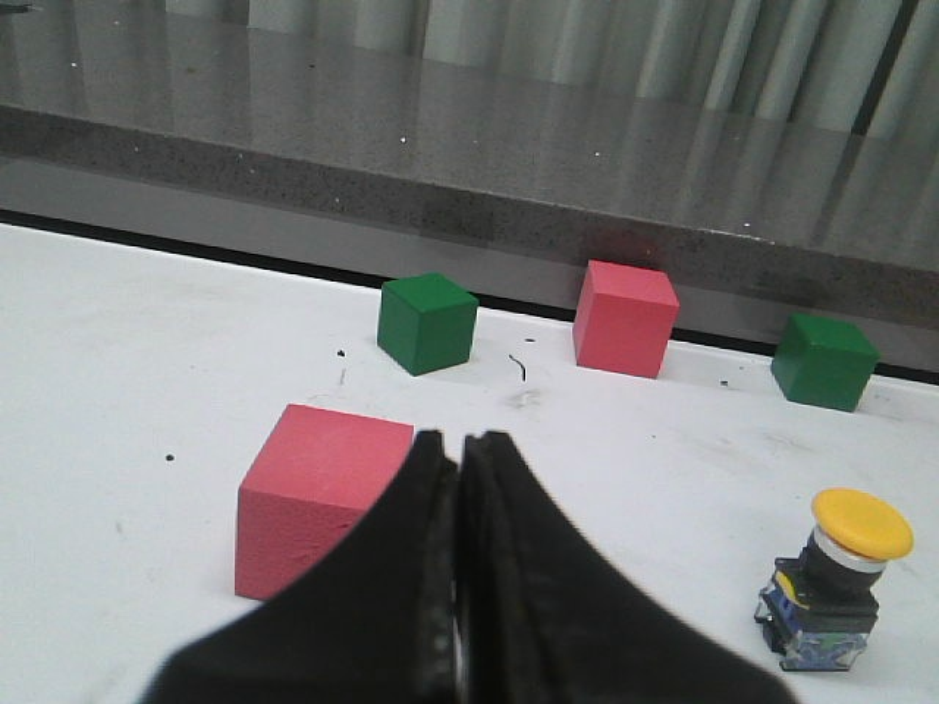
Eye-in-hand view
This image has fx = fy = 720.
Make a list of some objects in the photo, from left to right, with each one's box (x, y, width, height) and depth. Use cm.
- red cube: [235, 405, 179, 195]; 28.7 cm
- green cube: [377, 273, 101, 102]; 46.3 cm
- red cube: [574, 261, 105, 117]; 50.4 cm
- green cube: [772, 314, 108, 98]; 50.9 cm

